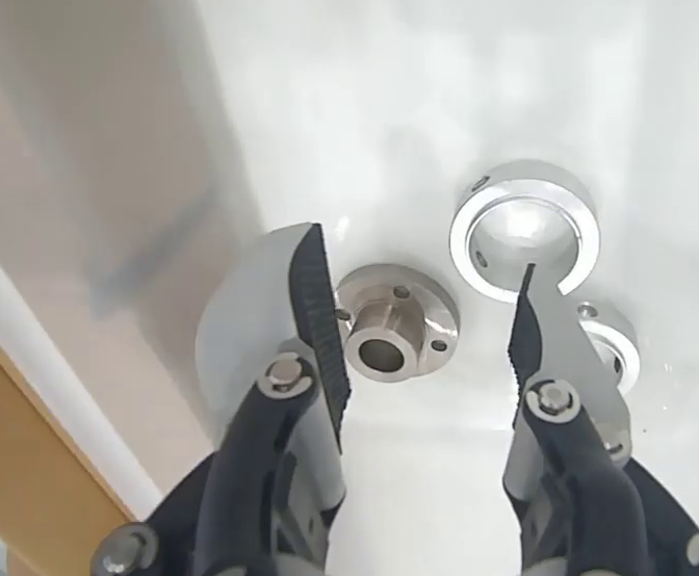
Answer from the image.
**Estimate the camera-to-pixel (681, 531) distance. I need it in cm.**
Around 7.0 cm.

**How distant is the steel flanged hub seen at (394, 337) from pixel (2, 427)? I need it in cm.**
About 29.1 cm.

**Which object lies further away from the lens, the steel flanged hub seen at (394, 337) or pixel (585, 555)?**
The steel flanged hub seen at (394, 337) is further away.

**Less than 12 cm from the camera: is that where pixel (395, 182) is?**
no

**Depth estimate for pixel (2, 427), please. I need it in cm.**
Close to 34.1 cm.

